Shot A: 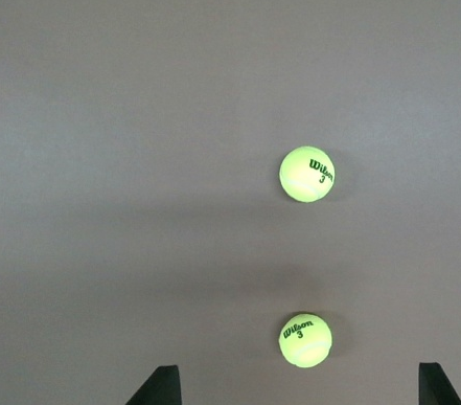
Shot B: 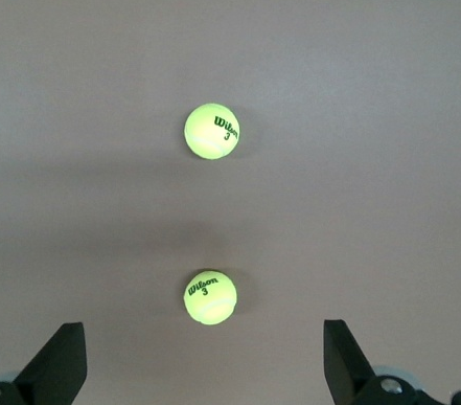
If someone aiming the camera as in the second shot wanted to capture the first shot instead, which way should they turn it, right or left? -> left
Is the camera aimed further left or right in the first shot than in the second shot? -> left
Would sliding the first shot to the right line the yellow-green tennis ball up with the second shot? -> no
